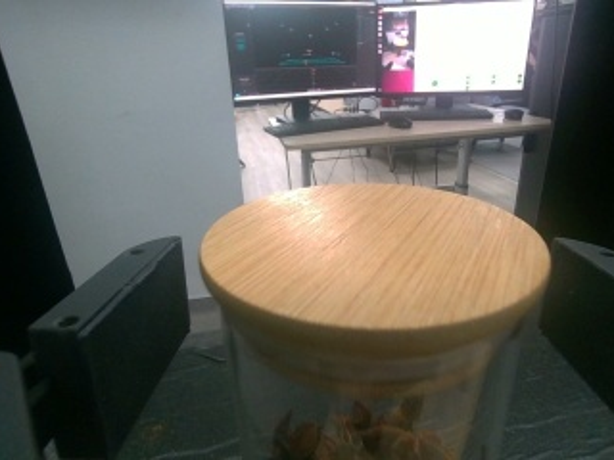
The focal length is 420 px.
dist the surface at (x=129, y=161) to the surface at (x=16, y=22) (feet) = 1.7
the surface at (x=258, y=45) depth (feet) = 5.3
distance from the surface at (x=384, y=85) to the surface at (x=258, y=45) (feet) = 1.9
